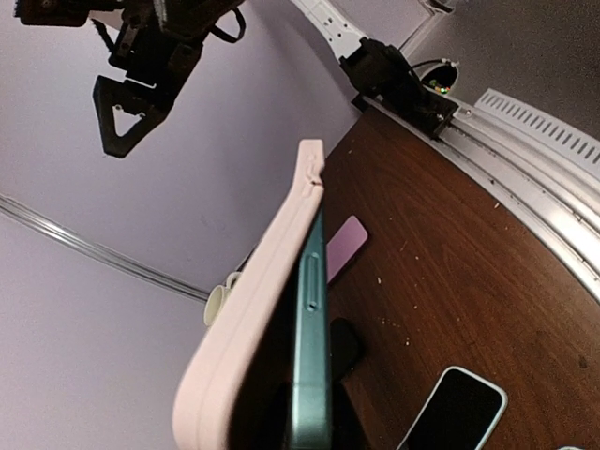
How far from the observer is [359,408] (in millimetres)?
348

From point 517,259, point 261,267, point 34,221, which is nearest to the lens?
point 261,267

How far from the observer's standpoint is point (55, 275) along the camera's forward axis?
0.640 metres

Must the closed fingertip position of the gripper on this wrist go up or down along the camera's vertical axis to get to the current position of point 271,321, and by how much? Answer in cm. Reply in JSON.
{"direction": "up", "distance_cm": 3.4}

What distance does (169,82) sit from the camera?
207 mm

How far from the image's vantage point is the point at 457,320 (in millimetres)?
303

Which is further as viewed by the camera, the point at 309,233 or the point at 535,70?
the point at 535,70

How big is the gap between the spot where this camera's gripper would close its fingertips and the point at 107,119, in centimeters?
20.2

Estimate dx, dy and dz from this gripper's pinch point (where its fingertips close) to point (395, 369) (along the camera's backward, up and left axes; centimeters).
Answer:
(-24.3, -10.5, -10.0)

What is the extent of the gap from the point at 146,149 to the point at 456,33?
72.2cm

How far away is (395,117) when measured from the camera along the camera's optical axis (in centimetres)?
54.4

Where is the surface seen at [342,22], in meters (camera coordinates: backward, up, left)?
(-0.404, 0.321, -0.052)

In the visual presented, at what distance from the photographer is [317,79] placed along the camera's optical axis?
0.647 metres

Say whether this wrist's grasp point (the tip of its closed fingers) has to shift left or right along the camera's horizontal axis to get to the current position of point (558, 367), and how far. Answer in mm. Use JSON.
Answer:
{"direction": "right", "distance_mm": 214}

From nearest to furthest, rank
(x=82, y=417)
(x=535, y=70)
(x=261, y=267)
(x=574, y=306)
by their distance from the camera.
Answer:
1. (x=261, y=267)
2. (x=574, y=306)
3. (x=535, y=70)
4. (x=82, y=417)

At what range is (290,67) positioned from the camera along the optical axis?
621mm

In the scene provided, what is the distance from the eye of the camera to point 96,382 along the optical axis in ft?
1.750

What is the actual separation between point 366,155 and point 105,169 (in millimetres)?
619

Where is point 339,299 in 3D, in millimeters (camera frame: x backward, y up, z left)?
(-468, -98, -47)

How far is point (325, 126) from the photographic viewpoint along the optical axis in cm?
71.8

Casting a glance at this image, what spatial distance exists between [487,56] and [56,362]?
40.08 inches

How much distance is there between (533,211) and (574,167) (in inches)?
2.68

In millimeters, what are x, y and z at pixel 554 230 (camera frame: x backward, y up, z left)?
(-248, 4, -244)

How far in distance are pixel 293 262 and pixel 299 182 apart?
42mm

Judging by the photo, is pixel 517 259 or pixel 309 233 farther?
pixel 517 259

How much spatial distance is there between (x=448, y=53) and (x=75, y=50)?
0.774 m

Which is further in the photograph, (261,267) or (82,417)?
(82,417)
